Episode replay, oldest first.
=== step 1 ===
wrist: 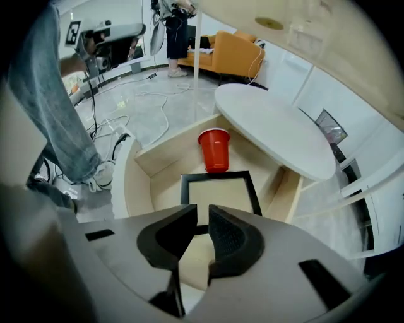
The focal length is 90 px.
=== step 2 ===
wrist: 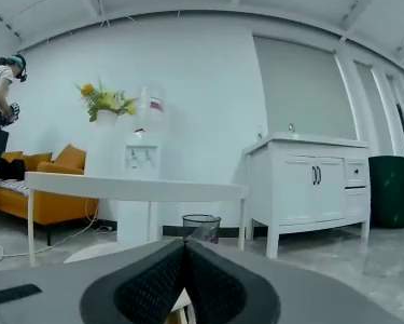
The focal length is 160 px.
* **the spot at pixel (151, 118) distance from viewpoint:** 1.27 m
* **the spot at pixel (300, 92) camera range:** 1.83 m
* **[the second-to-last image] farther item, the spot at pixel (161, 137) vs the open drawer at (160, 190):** The spot at pixel (161, 137)
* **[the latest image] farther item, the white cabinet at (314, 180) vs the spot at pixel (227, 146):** The spot at pixel (227, 146)
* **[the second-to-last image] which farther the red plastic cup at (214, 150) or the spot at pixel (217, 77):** The spot at pixel (217, 77)
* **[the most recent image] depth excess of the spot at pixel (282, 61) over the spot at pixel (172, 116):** 0.36 m
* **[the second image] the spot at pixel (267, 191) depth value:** 1.08 m
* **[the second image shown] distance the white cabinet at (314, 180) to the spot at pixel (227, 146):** 0.78 m
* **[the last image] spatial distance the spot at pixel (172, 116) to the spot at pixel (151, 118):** 0.32 m
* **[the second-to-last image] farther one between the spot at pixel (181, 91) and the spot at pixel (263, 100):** The spot at pixel (181, 91)
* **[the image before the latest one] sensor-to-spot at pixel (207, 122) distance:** 0.21 m
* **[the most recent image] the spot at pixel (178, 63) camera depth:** 1.66 m
